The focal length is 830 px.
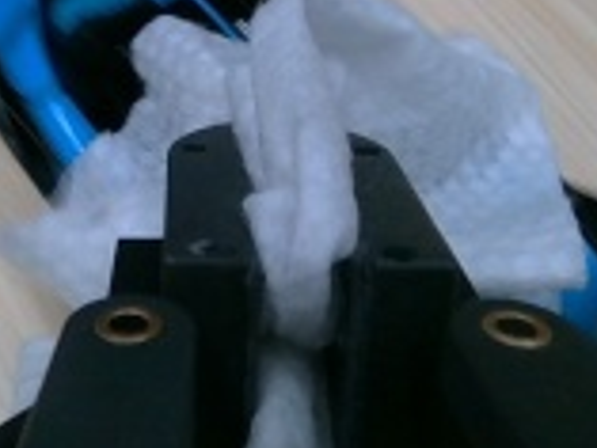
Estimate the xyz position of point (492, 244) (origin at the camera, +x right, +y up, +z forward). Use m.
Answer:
(0.021, -0.002, 0.096)

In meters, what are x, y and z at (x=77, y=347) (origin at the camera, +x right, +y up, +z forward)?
(-0.018, -0.010, 0.065)

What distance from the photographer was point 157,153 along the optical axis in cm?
10.7

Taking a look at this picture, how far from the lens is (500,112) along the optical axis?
0.10 meters

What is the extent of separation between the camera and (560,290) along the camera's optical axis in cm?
9.8

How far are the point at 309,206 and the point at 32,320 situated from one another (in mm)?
75

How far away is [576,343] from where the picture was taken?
0.07 meters

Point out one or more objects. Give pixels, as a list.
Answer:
- crumpled white wipe [336, 104]

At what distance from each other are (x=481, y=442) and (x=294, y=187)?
0.03 meters

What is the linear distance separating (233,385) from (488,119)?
47 millimetres

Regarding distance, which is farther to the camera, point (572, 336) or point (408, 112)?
point (408, 112)

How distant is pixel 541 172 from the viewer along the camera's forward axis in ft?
0.33

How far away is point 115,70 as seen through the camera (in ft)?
0.44

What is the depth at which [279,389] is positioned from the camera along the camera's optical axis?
0.08 m

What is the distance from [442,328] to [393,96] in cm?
3.3

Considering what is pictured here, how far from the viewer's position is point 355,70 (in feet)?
0.31

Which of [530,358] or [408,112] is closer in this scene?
[530,358]

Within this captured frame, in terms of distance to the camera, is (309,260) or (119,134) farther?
(119,134)
